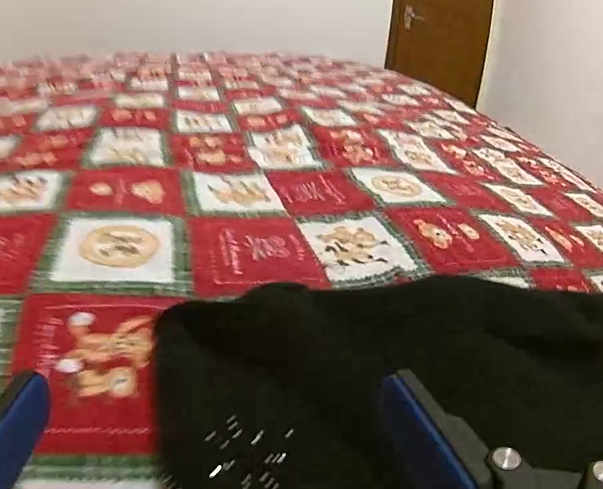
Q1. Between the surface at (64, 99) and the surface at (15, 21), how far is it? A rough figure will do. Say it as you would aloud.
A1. One hundred eighty-two centimetres.

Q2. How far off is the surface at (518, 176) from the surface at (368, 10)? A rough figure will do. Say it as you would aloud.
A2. Two hundred twenty-two centimetres.

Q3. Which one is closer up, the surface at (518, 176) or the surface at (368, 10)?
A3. The surface at (518, 176).

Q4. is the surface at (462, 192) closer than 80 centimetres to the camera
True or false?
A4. True.

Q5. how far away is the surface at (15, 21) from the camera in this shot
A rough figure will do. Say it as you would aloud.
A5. One hundred fifty-eight centimetres.

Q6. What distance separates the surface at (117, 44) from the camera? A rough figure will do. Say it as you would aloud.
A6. One hundred ninety centimetres.

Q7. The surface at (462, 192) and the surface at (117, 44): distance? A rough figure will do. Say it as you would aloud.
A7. Two hundred sixteen centimetres.

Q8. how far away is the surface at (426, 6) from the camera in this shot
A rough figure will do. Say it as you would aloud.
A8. Two hundred thirty-five centimetres.

